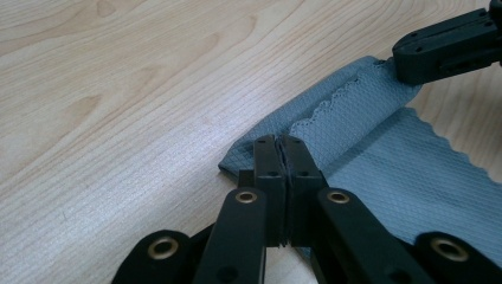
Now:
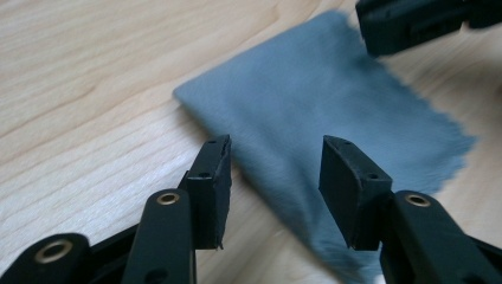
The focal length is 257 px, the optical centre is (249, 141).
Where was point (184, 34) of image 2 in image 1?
hidden
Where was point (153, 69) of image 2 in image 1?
hidden
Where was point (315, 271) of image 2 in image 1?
out of view
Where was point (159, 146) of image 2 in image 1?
out of view
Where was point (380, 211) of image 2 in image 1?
on the gripper
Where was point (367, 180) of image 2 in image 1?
on the gripper
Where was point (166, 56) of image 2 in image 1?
hidden
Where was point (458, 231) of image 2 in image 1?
on the gripper
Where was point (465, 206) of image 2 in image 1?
out of view
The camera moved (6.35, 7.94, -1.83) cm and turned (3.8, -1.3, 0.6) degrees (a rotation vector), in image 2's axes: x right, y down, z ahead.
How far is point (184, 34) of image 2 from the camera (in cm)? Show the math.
In image 1: hidden, so can't triangulate
Depth ≈ 16.0 cm
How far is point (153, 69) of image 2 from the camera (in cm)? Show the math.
In image 1: hidden, so can't triangulate
Depth ≈ 14.3 cm
